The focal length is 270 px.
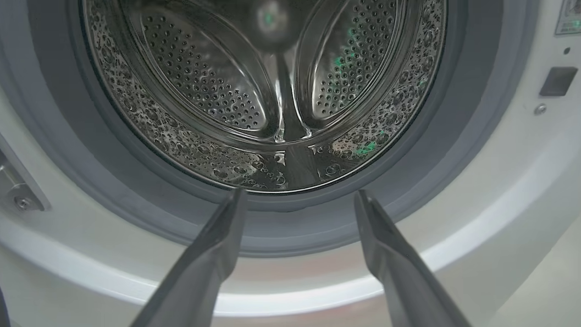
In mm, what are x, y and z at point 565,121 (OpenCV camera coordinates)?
(206, -32, 184)

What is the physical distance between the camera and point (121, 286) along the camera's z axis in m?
0.26

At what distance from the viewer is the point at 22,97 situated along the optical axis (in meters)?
0.17

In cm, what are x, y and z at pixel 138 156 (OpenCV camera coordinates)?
(-13.1, -0.5, 23.8)

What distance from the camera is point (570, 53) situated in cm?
16.5

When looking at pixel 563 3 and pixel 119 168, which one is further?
pixel 119 168

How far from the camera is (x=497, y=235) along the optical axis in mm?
257

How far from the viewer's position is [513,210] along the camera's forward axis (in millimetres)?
236

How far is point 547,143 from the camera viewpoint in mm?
194

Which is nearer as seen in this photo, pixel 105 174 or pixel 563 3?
pixel 563 3

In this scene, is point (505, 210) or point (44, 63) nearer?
point (44, 63)

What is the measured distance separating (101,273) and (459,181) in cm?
34.3

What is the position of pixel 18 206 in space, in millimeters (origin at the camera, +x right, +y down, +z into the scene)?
(-213, 33, 211)

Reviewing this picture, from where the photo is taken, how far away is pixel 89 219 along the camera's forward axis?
234 mm

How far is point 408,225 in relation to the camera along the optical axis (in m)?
0.25

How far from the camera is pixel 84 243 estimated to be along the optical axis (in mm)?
243

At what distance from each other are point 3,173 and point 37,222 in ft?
0.18

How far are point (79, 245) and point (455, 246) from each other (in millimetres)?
356

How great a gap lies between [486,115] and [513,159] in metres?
0.05

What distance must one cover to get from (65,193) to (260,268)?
0.592ft
